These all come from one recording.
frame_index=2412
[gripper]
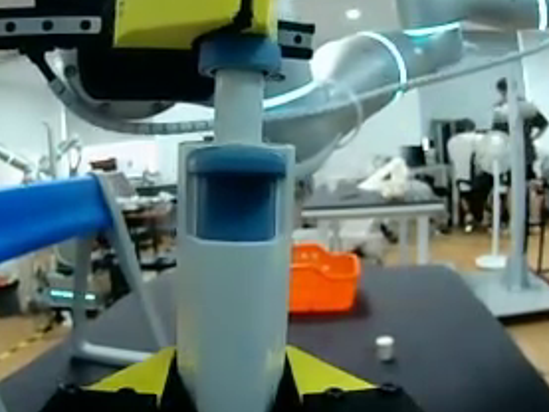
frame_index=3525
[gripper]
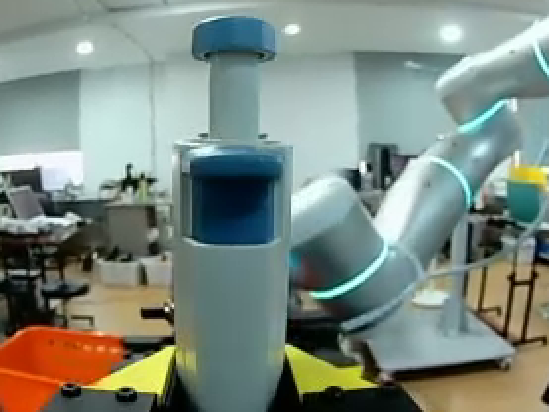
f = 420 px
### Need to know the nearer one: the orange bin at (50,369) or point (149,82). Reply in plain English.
It looks like the orange bin at (50,369) is nearer.

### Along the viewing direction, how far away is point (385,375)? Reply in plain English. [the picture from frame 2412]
Depth: 48.3cm.

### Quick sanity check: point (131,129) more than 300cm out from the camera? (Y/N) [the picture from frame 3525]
Y

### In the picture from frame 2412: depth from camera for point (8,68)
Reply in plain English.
449.2cm from the camera.

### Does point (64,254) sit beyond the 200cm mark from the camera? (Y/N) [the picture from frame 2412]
Y

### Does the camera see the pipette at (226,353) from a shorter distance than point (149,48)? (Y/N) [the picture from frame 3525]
Y

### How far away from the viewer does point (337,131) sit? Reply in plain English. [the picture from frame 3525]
529.3cm, roughly.

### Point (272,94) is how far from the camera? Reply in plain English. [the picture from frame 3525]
It's roughly 520.4cm from the lens.

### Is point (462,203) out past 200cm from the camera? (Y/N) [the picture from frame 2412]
Y

